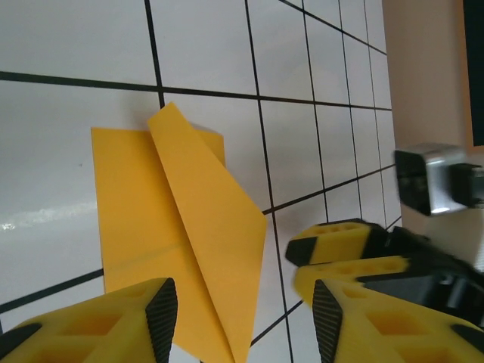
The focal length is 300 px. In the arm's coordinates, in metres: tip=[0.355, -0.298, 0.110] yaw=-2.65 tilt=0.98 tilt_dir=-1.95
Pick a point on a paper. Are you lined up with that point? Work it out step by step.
Paper: at (177, 218)
Where the gripper would land, going straight down: (105, 259)
Error right in the picture ~ 0.045 m
Error up in the picture ~ 0.021 m
Picture right, in the arm's axes = (cos(yaw), sin(yaw)) = (cos(-2.65), sin(-2.65)) = (-0.882, -0.472)
Picture up, in the arm's axes = (-sin(yaw), cos(yaw)) = (0.472, -0.882)
Move = error right * picture right + error up * picture up = 0.045 * (-0.882, -0.472) + 0.021 * (0.472, -0.882) = (-0.030, -0.040) m
Goal = tip + move = (0.355, -0.298) + (-0.030, -0.040) = (0.325, -0.338) m
Length of the move = sqrt((-0.030)**2 + (-0.040)**2) = 0.050 m
Lined up (within 0.02 m)? 0.050 >= 0.02, so no
